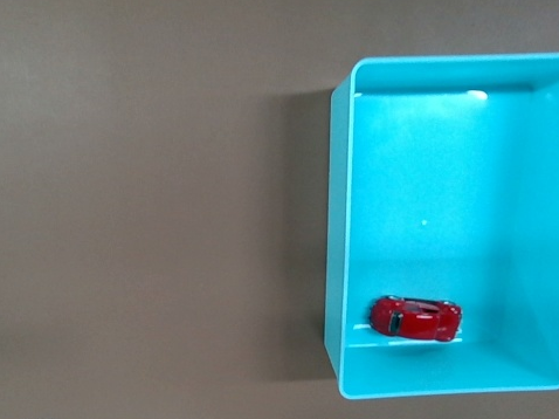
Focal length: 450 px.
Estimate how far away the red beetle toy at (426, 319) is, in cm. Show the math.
True size ~ 9.2 cm
Edge pixels: (371, 315), (458, 322)
Apparent size = sqrt((458 - 371)**2 + (322 - 315)**2) = 87 px
Depth = focal length * true size / apparent size = 450 * 9.2 / 87 = 47.6 cm
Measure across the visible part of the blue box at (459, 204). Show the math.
True size ~ 31.2 cm
Edge pixels: (459, 56), (459, 392)
Apparent size = 392 - 56 = 336 px
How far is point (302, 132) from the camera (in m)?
0.484
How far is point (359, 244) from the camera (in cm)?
51.6
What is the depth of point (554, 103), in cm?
45.0
